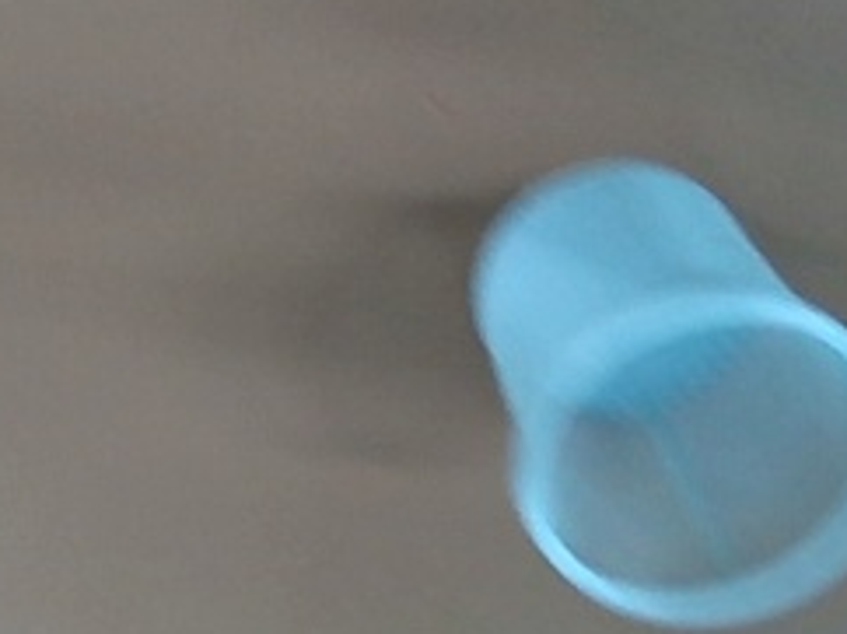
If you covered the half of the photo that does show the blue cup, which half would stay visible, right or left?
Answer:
Left.
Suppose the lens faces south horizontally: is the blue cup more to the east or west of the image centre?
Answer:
West.
